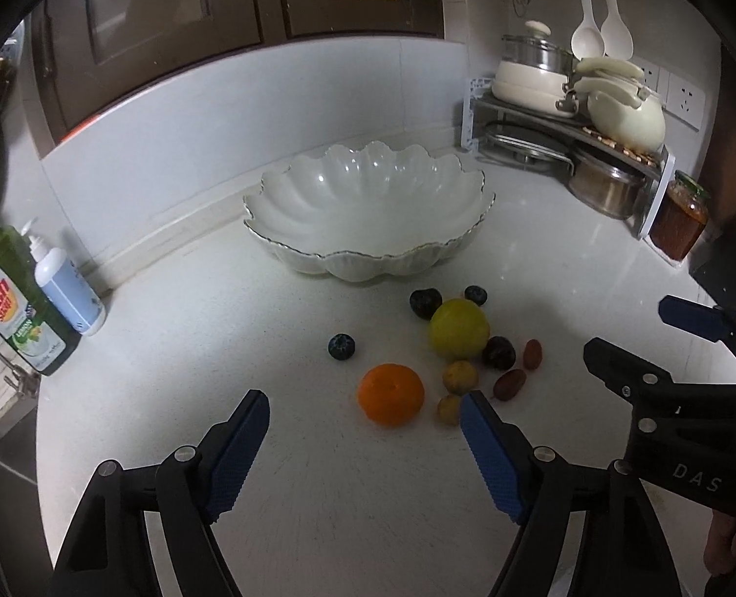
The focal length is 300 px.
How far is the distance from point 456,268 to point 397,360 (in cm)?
13.2

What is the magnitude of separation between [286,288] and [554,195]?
1.536 feet

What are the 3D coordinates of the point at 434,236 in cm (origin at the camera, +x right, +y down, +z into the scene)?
(7.7, -7.2, 33.8)

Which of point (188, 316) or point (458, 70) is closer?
point (188, 316)

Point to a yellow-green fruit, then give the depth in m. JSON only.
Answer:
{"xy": [458, 327], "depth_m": 0.213}

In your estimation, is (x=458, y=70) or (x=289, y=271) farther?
(x=458, y=70)

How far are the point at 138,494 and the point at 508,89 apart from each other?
2.088 feet

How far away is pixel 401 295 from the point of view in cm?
29.4

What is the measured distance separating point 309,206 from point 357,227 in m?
0.08

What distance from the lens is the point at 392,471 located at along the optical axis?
18.2 cm

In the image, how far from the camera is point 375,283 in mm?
307

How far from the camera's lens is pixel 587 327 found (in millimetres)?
248

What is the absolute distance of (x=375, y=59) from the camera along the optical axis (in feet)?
1.28

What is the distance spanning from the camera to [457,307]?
220 millimetres

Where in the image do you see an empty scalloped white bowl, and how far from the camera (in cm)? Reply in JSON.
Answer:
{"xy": [368, 216], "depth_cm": 38.4}

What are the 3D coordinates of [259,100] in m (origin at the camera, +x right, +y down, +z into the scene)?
(-0.155, -0.289, 0.346)

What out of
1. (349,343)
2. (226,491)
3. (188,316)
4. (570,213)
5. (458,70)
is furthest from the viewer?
(458,70)

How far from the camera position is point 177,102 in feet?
0.91

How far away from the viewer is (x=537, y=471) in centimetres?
6.1

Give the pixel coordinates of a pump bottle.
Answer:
[67,295]
